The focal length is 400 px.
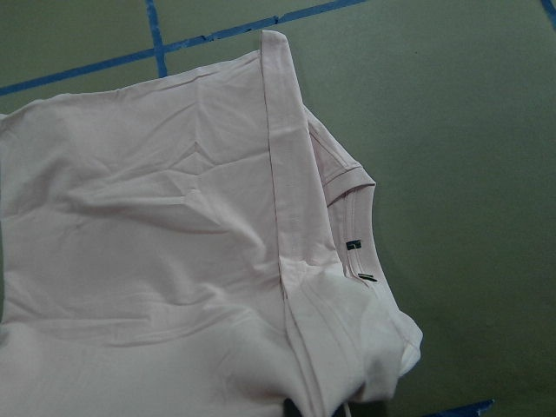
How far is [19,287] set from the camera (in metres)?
0.36

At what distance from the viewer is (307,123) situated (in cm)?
38.3

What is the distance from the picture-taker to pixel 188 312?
1.116ft

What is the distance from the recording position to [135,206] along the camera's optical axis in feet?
1.23

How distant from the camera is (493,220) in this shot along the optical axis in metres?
0.35

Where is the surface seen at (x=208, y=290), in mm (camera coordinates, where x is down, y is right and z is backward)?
(72, -61, -347)

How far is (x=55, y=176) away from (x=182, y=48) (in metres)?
0.18

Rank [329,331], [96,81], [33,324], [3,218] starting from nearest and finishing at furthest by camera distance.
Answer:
[329,331] < [33,324] < [3,218] < [96,81]

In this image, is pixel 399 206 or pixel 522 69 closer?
pixel 399 206

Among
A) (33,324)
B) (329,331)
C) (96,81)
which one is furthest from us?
(96,81)

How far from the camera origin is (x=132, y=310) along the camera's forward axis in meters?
0.34

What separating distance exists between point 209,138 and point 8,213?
0.20 meters

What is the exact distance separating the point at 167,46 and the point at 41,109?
144 millimetres

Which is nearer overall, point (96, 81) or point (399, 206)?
point (399, 206)

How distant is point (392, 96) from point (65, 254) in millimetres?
338

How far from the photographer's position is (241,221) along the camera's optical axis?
14.31 inches

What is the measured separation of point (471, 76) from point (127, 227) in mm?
355

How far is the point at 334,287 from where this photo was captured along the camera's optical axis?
1.003ft

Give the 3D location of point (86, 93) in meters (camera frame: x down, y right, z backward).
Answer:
(-0.117, -0.199, -0.414)

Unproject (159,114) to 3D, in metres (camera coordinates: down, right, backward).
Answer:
(-0.092, -0.119, -0.398)

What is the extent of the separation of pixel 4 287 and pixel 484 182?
439 millimetres

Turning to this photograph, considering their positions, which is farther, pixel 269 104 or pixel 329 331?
pixel 269 104

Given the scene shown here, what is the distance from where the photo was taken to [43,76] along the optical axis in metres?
0.42
